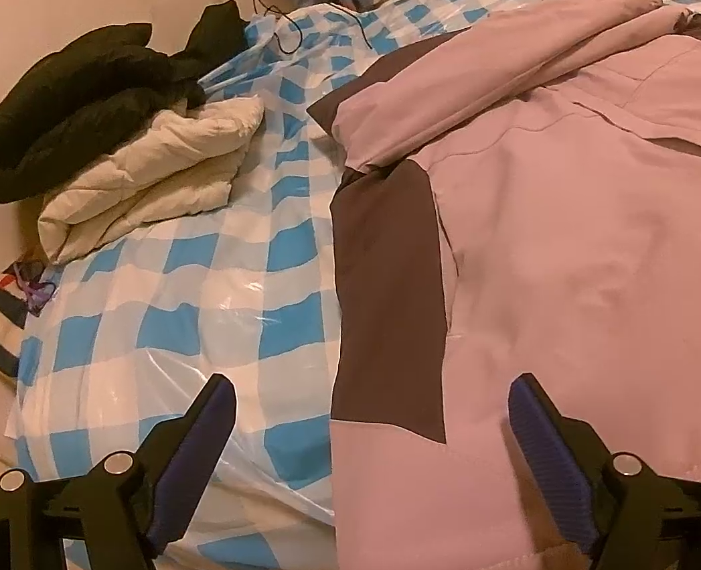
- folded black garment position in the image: [71, 116]
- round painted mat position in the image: round painted mat not found
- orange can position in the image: not in the image
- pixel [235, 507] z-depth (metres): 0.247
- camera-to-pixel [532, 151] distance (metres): 0.275
